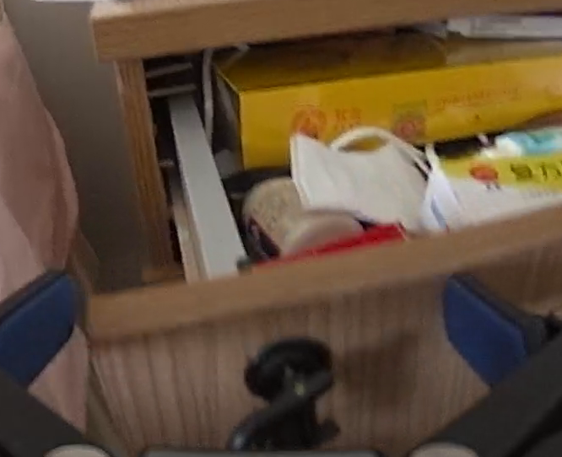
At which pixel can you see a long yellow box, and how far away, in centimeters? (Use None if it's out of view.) (407, 88), 38.2 centimetres
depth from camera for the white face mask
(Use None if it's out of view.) 33.8 centimetres
